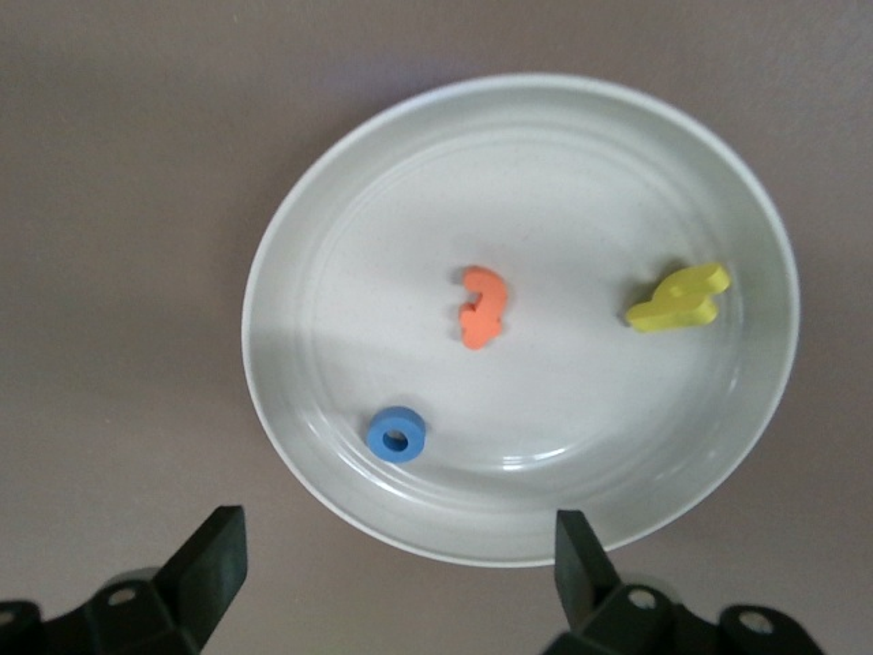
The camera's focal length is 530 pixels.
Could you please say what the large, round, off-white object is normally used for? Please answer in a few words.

Serving or holding food

Can I get the width of the beige plate at pixel x=588, y=205? Report lengths in m.

0.194

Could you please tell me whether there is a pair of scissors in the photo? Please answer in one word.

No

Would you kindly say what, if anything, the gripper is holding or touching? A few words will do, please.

Nothing

